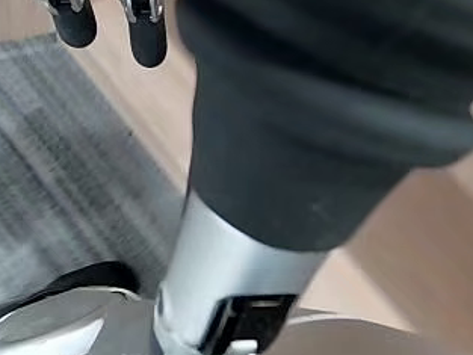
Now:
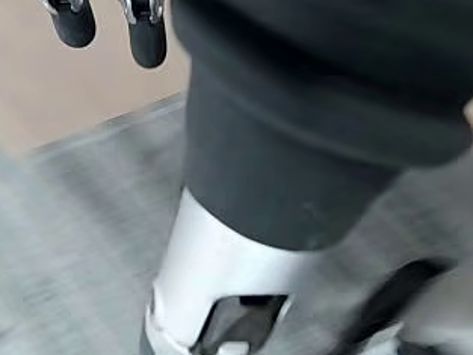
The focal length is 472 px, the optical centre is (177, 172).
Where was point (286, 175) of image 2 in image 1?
on the gripper
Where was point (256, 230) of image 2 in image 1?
on the gripper
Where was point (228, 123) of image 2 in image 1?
on the gripper
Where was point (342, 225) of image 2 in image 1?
on the gripper
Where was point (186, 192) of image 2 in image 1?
on the gripper
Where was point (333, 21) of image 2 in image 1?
on the gripper
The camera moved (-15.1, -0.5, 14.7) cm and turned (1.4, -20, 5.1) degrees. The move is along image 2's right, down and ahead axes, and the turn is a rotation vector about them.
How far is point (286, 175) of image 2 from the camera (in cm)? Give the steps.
Match in image 1: it moves with the camera, so can't triangulate
Depth ≈ 7.0 cm
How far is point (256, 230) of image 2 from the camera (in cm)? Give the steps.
Match in image 1: it moves with the camera, so can't triangulate
Depth ≈ 8.3 cm
